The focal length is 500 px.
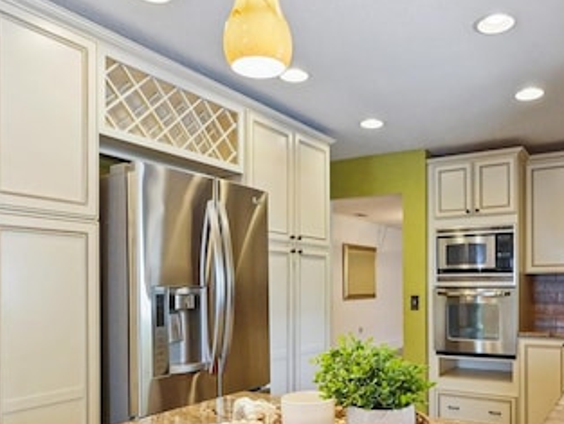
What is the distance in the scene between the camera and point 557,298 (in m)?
3.65

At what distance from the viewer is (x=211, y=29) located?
2.30 m

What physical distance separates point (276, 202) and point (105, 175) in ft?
3.33

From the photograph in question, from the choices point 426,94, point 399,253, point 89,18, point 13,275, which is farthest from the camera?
point 399,253

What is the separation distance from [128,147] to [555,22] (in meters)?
1.89

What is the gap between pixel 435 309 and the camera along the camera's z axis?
364 centimetres

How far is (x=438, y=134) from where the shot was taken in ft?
11.5

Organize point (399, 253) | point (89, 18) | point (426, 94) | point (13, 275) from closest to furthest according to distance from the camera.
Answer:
point (13, 275)
point (89, 18)
point (426, 94)
point (399, 253)

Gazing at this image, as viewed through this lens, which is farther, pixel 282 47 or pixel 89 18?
pixel 89 18

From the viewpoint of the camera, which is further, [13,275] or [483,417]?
[483,417]

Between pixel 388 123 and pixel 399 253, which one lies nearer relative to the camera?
pixel 388 123

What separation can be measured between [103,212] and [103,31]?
0.71 meters

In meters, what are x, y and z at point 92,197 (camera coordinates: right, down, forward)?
(-0.72, -0.03, 2.15)

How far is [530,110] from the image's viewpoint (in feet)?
9.76

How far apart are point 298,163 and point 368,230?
3.22 m

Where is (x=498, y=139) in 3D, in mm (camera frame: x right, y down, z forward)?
(1572, -509, 3551)

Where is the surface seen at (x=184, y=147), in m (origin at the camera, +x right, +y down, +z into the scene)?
(-0.43, -0.28, 2.56)

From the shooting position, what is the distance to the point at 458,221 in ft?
12.0

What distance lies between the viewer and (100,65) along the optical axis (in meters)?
2.28

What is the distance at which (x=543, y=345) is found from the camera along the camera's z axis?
3.15 m

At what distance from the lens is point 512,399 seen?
3.17 meters

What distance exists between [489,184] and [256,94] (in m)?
1.80

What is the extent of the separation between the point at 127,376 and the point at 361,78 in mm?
1790
